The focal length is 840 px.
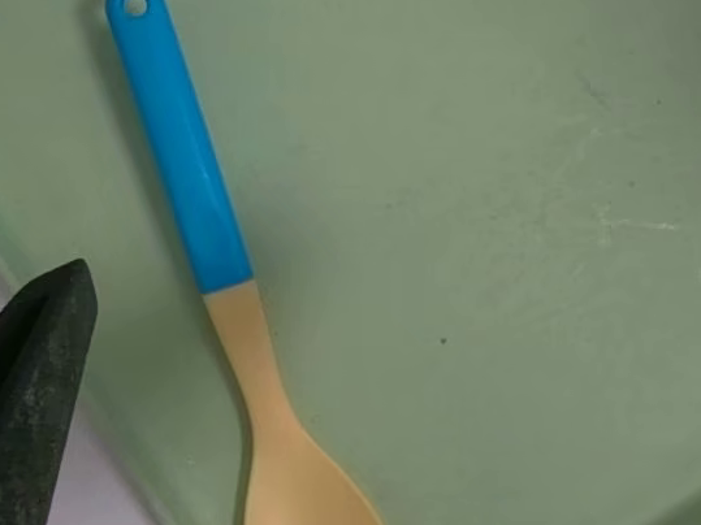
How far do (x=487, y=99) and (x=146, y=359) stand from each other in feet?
0.377

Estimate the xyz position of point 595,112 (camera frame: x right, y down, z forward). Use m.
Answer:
(0.067, -0.041, 0.234)

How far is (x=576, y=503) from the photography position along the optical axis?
23.7 centimetres

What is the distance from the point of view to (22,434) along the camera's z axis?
0.093 metres

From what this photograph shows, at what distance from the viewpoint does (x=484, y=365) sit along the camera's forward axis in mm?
232

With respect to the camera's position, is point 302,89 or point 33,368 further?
point 302,89

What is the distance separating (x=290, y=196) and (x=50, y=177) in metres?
0.062

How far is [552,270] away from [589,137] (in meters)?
0.038

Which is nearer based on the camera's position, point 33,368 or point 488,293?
point 33,368

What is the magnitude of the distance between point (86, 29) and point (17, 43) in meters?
0.018

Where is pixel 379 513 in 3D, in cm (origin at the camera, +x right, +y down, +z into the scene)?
(0.8, 7.0, 23.0)

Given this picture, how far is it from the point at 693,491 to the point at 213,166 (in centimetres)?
16.5

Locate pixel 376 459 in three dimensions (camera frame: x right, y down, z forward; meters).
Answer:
(0.007, 0.055, 0.229)

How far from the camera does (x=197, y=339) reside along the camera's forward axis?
22.2 centimetres

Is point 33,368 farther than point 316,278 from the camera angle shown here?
No

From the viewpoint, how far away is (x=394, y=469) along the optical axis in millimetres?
230

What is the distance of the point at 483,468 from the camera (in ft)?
0.765

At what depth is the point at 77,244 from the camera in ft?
0.714

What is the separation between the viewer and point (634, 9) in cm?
23.5

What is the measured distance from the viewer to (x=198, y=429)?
0.223 metres

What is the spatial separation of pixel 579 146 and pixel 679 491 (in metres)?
0.104
